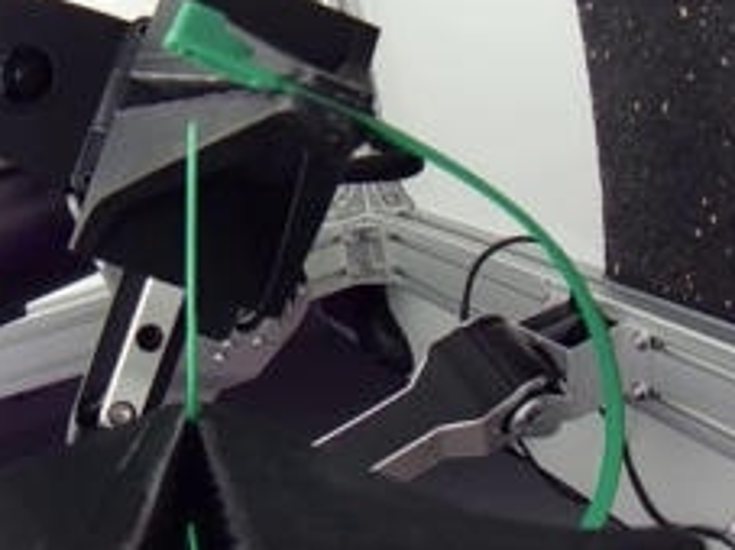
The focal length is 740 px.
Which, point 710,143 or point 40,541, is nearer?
point 40,541

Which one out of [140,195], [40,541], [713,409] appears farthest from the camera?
[713,409]

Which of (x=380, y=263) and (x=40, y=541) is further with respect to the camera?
(x=380, y=263)

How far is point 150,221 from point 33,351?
0.640m

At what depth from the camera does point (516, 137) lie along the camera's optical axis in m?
0.602

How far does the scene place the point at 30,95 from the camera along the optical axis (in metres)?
0.169

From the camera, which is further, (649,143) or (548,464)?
(548,464)

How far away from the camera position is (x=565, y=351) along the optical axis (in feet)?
1.570

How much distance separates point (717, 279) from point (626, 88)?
137 millimetres

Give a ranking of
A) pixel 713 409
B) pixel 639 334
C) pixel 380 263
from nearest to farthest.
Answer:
pixel 713 409 → pixel 639 334 → pixel 380 263

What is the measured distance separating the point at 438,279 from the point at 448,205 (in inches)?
2.98

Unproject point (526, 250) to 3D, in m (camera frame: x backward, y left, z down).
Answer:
(-0.610, -0.134, -0.019)

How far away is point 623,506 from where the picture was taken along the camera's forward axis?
0.614 metres

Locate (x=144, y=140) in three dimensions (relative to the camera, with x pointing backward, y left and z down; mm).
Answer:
(-126, 40, -24)

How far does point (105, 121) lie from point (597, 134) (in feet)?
1.345

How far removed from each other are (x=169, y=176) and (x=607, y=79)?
42.5cm

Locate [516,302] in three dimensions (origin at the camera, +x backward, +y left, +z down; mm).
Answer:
(-626, -129, 24)

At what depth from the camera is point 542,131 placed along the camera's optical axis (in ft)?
1.870

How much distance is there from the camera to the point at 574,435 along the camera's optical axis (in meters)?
0.654

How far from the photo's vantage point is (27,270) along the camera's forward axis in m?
0.231

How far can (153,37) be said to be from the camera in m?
0.141

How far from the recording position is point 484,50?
59.9 centimetres

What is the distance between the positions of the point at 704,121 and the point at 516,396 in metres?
0.205
